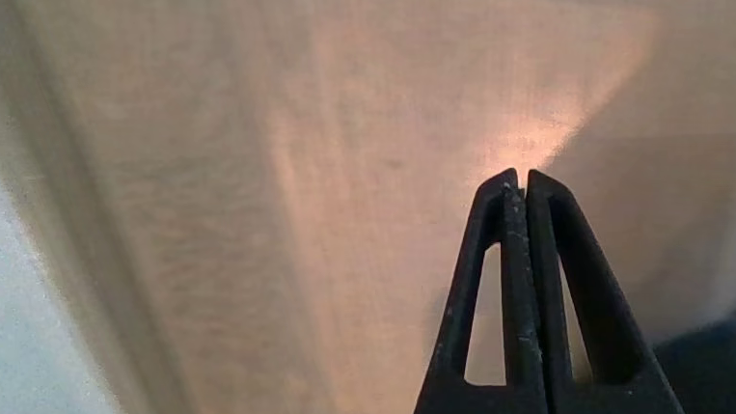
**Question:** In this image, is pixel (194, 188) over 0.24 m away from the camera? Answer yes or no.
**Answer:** yes

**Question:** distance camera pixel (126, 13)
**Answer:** about 0.434 m

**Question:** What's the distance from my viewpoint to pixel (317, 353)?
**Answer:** about 0.594 m

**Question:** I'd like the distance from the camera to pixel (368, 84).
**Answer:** about 0.453 m

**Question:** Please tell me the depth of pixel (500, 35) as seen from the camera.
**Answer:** about 0.427 m

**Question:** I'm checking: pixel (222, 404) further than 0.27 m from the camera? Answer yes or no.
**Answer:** yes

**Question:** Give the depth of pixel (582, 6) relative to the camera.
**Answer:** about 0.412 m

